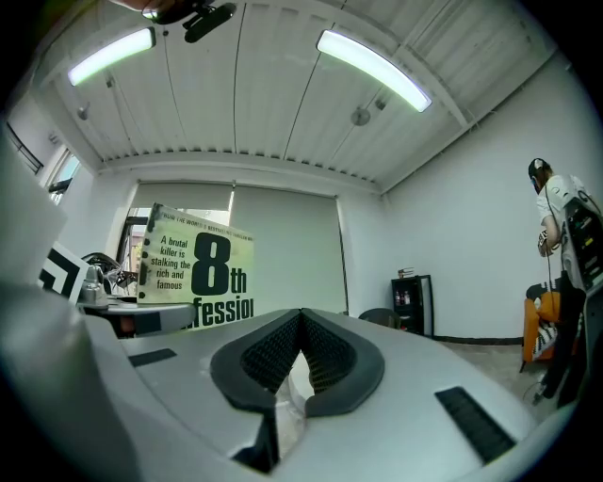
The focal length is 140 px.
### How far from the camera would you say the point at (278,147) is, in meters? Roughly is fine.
1.86 m.

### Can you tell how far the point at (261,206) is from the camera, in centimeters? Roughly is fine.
208 cm.

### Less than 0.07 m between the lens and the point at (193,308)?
No.

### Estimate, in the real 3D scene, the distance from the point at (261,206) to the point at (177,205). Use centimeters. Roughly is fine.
130 cm.

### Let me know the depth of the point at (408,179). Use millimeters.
2161 mm.

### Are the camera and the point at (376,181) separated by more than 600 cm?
No.

